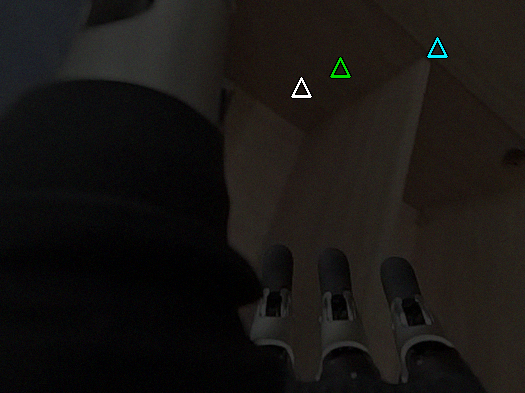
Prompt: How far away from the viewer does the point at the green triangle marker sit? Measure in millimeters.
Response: 639mm

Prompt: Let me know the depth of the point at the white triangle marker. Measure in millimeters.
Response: 715mm

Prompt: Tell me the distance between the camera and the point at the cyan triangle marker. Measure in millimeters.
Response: 549mm

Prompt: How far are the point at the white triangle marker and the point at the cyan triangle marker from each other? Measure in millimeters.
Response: 250mm

